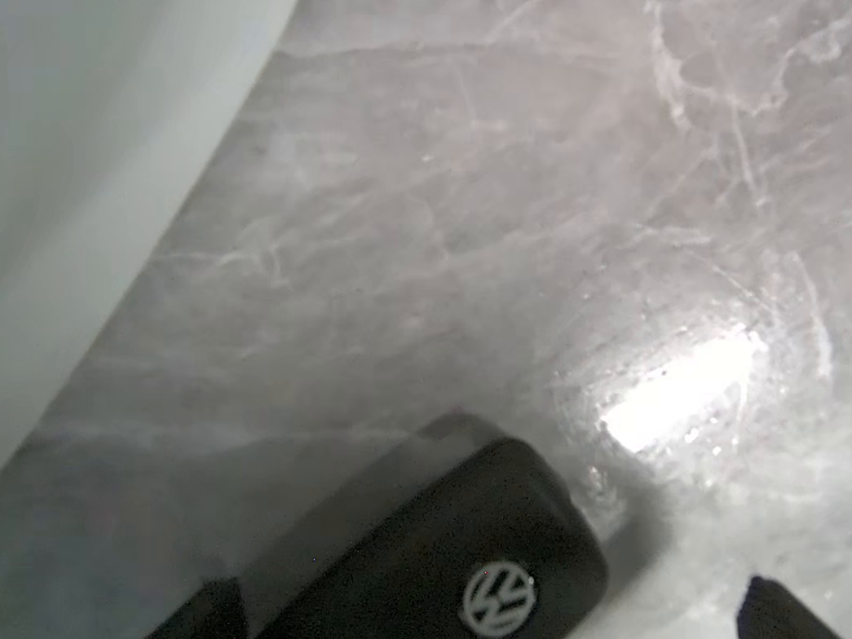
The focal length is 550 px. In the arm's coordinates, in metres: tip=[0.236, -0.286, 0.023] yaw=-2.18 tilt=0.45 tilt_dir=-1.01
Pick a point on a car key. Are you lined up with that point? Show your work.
Car key: at (424, 619)
Spot straight below the gripper: (504, 607)
Error right in the image ~ -0.014 m
Error up in the image ~ 0.002 m
Image right, in the arm's axes = (cos(yaw), sin(yaw)) = (cos(-2.18), sin(-2.18)) = (-0.572, -0.820)
Image up, in the arm's axes = (-sin(yaw), cos(yaw)) = (0.820, -0.572)
Move = error right * image right + error up * image up = -0.014 * (-0.572, -0.820) + 0.002 * (0.820, -0.572) = (0.010, 0.010) m
Target = tip + move = (0.236, -0.286) + (0.010, 0.010) = (0.246, -0.276) m
Length of the move = sqrt(0.010**2 + 0.010**2) = 0.014 m
Lined up (within 0.02 m)? 0.014 < 0.02, so yes
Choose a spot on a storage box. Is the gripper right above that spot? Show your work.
Storage box: at (42, 145)
Spot straight below the gripper: (504, 607)
Error right in the image ~ -0.071 m
Error up in the image ~ 0.074 m
Image right, in the arm's axes = (cos(yaw), sin(yaw)) = (cos(-2.18), sin(-2.18)) = (-0.572, -0.820)
Image up, in the arm's axes = (-sin(yaw), cos(yaw)) = (0.820, -0.572)
Move = error right * image right + error up * image up = -0.071 * (-0.572, -0.820) + 0.074 * (0.820, -0.572) = (0.101, 0.016) m
Target = tip + move = (0.236, -0.286) + (0.101, 0.016) = (0.337, -0.270) m
Length of the move = sqrt(0.101**2 + 0.016**2) = 0.102 m
Lined up (within 0.02 m)? 0.102 >= 0.02, so no
